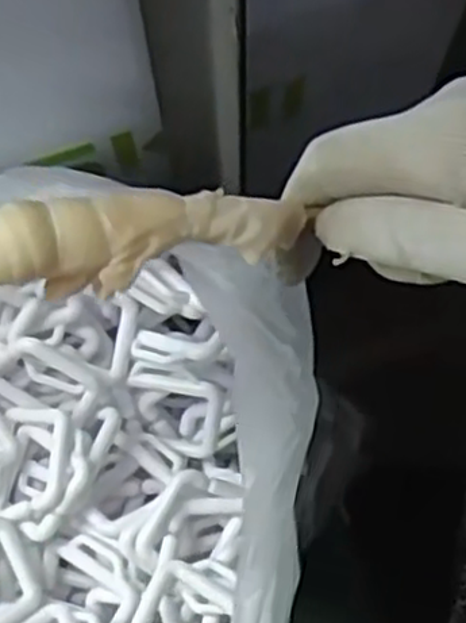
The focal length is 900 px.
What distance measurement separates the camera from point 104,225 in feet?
0.884

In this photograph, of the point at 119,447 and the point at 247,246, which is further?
the point at 119,447

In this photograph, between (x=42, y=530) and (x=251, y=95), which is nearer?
(x=42, y=530)

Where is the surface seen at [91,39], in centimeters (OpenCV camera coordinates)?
(-5.9, -11.3, 39.4)

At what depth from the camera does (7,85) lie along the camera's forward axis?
39.9cm

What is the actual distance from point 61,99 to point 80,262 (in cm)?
17.2

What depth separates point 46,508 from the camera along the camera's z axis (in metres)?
0.381

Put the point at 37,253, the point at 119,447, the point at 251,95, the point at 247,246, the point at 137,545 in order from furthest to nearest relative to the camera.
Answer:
the point at 251,95, the point at 119,447, the point at 137,545, the point at 247,246, the point at 37,253

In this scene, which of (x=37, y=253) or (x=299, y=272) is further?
(x=299, y=272)

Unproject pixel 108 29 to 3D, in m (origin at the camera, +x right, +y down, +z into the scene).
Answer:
(-0.052, -0.117, 0.392)

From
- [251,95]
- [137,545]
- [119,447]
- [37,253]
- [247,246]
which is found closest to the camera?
[37,253]

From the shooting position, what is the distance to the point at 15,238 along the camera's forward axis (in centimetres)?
25.9

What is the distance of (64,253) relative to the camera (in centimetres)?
26.5

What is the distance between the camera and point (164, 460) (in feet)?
1.375

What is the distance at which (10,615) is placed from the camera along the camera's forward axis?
1.222 feet

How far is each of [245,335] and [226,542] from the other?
9.6cm

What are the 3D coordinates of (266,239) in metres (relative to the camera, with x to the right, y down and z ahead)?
(0.011, -0.022, 0.289)

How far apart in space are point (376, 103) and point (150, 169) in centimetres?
13.2

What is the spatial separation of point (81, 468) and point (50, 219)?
15.2 centimetres

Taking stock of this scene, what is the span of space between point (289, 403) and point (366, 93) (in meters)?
0.236

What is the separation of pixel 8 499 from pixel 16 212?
0.180 metres

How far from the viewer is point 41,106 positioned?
415mm

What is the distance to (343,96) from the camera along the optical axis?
0.503 metres
